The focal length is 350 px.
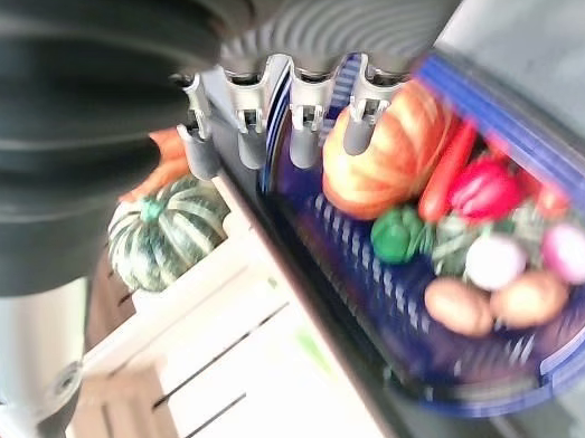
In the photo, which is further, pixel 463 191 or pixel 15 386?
pixel 463 191

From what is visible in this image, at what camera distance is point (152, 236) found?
53.2cm

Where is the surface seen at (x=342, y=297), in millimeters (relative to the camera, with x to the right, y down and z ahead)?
(70, 112, 500)

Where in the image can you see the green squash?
[164,230]

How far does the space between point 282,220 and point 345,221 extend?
0.110 m

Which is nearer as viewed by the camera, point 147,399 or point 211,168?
point 211,168

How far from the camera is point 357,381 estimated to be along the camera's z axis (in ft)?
1.322

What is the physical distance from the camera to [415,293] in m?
0.554

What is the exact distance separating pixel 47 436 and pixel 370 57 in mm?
121

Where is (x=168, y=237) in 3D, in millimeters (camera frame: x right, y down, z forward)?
(-186, 28, 523)

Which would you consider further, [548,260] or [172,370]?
[172,370]

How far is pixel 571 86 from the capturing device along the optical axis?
0.598 meters

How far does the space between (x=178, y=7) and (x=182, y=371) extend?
2.160ft

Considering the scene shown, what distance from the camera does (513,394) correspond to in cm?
37.8

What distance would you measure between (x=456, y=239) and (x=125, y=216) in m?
0.521

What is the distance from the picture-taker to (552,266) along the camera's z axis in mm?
461

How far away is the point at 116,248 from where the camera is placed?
1.823 ft

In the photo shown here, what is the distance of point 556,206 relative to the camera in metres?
0.446
